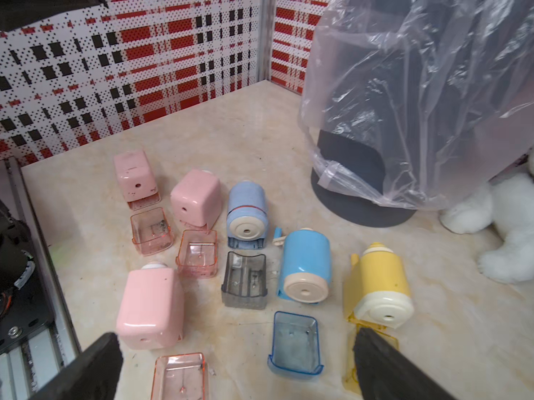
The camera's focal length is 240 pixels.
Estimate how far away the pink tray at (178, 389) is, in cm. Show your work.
Real span ≈ 5.9 cm
Edges: (151, 392), (206, 392)
Span in the image = 206 - 151 = 55 px
Distance = focal length * real span / span in the image = 240 * 5.9 / 55 = 25.7 cm
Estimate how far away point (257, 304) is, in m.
0.31
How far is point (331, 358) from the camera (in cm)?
28.5
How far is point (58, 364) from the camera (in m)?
0.28
